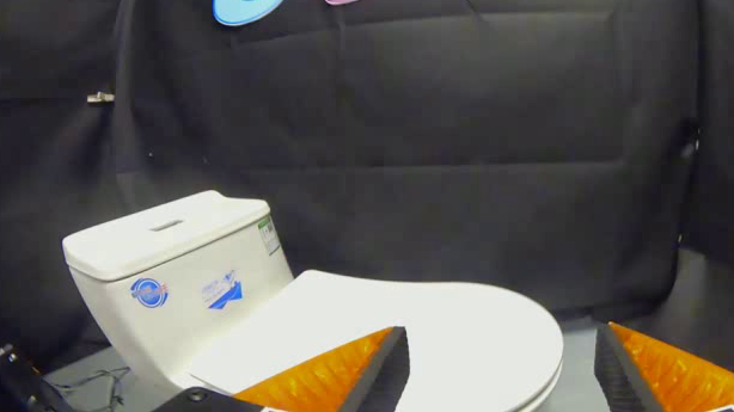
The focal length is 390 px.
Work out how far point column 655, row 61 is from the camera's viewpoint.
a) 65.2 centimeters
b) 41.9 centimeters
a

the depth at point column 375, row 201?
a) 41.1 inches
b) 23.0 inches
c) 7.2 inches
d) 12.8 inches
a

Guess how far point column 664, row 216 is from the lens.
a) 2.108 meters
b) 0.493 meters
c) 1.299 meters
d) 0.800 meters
d

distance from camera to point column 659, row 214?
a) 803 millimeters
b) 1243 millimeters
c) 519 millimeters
a

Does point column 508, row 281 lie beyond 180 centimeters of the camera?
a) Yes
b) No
b

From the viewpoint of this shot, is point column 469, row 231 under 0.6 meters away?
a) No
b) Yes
a

